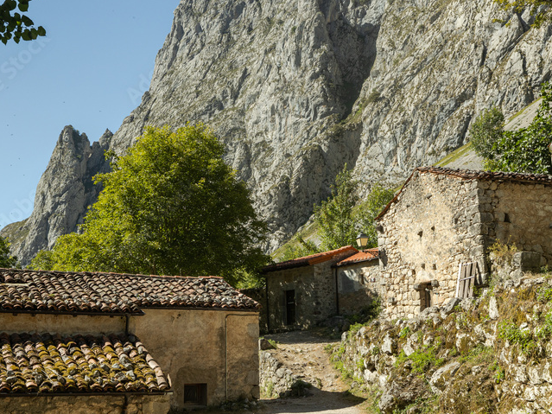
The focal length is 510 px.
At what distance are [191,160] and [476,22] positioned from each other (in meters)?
68.8

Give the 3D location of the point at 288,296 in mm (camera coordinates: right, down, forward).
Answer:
(633, 5100, 28996)

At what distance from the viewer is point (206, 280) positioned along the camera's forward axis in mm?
16631

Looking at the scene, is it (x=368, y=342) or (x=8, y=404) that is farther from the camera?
(x=368, y=342)

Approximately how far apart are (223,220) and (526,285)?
19455mm

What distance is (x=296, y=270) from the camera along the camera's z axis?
2848cm

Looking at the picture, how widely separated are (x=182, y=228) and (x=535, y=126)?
55.7ft

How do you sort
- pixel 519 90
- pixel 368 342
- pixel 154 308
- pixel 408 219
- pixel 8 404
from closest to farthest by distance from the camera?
pixel 8 404
pixel 154 308
pixel 368 342
pixel 408 219
pixel 519 90

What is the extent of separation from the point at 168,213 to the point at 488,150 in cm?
3792

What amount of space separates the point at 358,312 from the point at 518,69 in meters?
58.7

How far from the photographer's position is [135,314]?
13.0 m

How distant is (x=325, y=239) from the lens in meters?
50.1

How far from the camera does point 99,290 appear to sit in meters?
14.0

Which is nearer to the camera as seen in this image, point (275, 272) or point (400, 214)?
point (400, 214)

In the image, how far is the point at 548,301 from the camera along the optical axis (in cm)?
953

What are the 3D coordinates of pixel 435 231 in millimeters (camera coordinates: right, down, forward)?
(5316, 840, 17827)

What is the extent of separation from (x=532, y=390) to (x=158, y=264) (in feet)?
65.6

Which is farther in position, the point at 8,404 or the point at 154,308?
the point at 154,308

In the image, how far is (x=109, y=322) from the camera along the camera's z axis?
12.7 m

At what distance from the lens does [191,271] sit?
26.2m

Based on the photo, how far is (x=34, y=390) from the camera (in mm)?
9532

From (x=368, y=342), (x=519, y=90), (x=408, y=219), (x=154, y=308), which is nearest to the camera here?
(x=154, y=308)

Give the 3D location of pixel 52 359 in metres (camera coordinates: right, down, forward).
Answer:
(-4.95, 3.37, 10.81)
